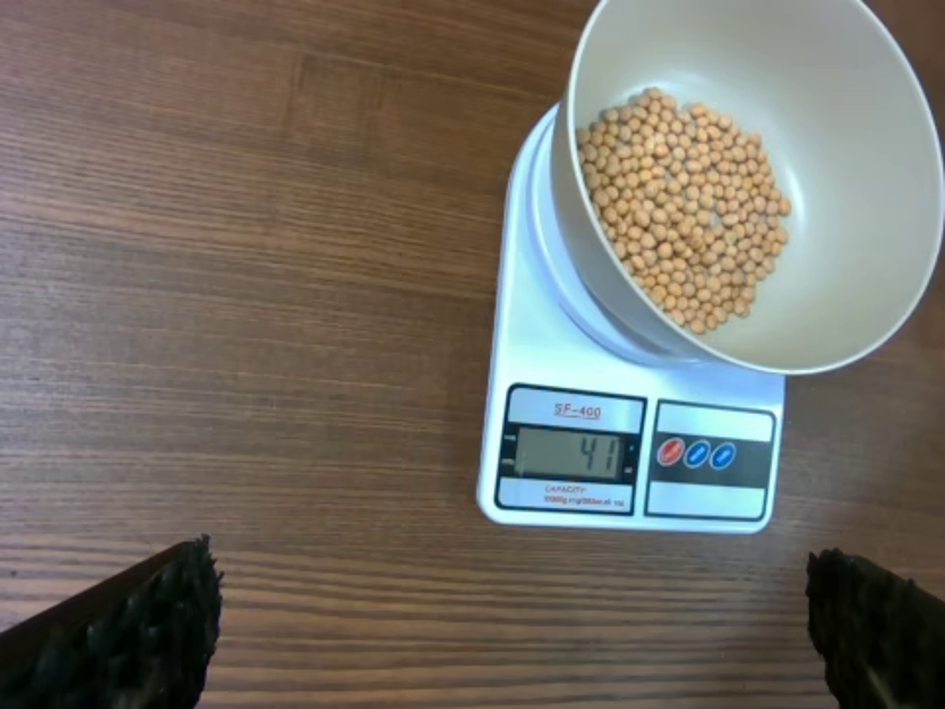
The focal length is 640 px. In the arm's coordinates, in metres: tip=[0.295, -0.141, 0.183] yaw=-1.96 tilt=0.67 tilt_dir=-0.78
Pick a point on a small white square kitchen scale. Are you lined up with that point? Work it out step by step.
Small white square kitchen scale: at (630, 430)
Spot straight below the gripper: (397, 496)
Offset right in the picture ~ 0.103 m
Offset up in the picture ~ 0.030 m
Picture right, in the arm's axes = (cos(yaw), sin(yaw)) = (cos(-1.96), sin(-1.96)) = (-0.379, -0.925)
Picture up, in the arm's axes = (-sin(yaw), cos(yaw)) = (0.925, -0.379)
Move = offset right * picture right + offset up * picture up = 0.103 * (-0.379, -0.925) + 0.030 * (0.925, -0.379) = (-0.011, -0.107) m
Goal = tip + move = (0.295, -0.141) + (-0.011, -0.107) = (0.284, -0.248) m
Distance to move = sqrt((-0.011)**2 + (-0.107)**2) = 0.108 m
Lined up (within 0.02 m)? 0.108 >= 0.02, so no
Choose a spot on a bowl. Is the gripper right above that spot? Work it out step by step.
Bowl: at (796, 65)
Spot straight below the gripper: (397, 496)
Offset right in the picture ~ 0.161 m
Offset up in the picture ~ 0.193 m
Picture right, in the arm's axes = (cos(yaw), sin(yaw)) = (cos(-1.96), sin(-1.96)) = (-0.379, -0.925)
Picture up, in the arm's axes = (-sin(yaw), cos(yaw)) = (0.925, -0.379)
Move = offset right * picture right + offset up * picture up = 0.161 * (-0.379, -0.925) + 0.193 * (0.925, -0.379) = (0.118, -0.222) m
Goal = tip + move = (0.295, -0.141) + (0.118, -0.222) = (0.413, -0.363) m
Distance to move = sqrt(0.118**2 + (-0.222)**2) = 0.251 m
Lined up (within 0.02 m)? 0.251 >= 0.02, so no
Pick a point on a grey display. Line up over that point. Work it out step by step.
Grey display: at (569, 453)
Spot straight below the gripper: (397, 496)
Offset right in the picture ~ 0.073 m
Offset up in the picture ~ 0.019 m
Picture right, in the arm's axes = (cos(yaw), sin(yaw)) = (cos(-1.96), sin(-1.96)) = (-0.379, -0.925)
Picture up, in the arm's axes = (-sin(yaw), cos(yaw)) = (0.925, -0.379)
Move = offset right * picture right + offset up * picture up = 0.073 * (-0.379, -0.925) + 0.019 * (0.925, -0.379) = (-0.010, -0.075) m
Goal = tip + move = (0.295, -0.141) + (-0.010, -0.075) = (0.285, -0.216) m
Distance to move = sqrt((-0.010)**2 + (-0.075)**2) = 0.076 m
Lined up before the move (within 0.02 m)? 0.076 >= 0.02, so no
